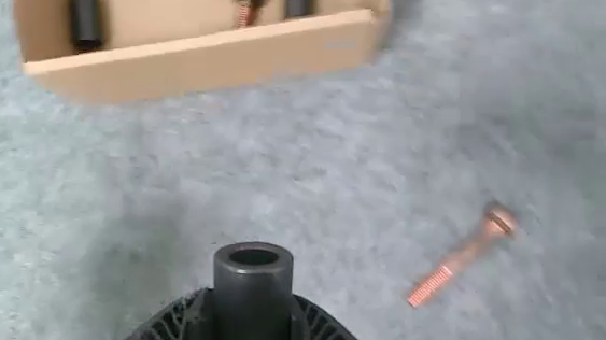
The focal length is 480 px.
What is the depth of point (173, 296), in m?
0.310
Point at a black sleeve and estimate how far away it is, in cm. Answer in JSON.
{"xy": [252, 280], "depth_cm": 11.4}
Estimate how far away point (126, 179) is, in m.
0.317
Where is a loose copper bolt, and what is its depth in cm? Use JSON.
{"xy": [460, 259], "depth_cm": 27.6}
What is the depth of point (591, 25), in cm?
27.8
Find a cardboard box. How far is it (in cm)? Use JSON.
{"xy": [192, 54], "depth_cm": 25.0}
